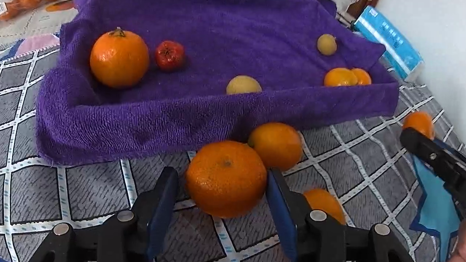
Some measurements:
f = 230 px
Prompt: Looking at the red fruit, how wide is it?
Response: 0.023 m

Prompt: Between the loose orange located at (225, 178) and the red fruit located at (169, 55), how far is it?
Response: 0.104 m

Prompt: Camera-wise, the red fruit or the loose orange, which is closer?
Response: the loose orange

